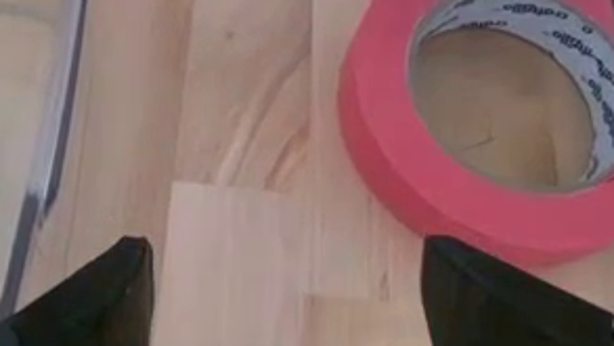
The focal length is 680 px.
Operator: Depth to point x=130, y=162, please. Give it in centimeters. A rough figure will do.
Robot: About 23 cm from the camera.
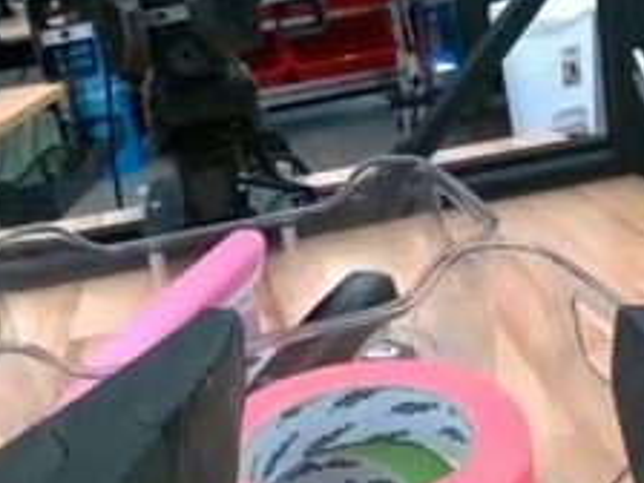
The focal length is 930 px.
Operator: Depth to point x=418, y=378, please. Give it in centimeters. A rough figure will do.
Robot: About 37 cm from the camera.
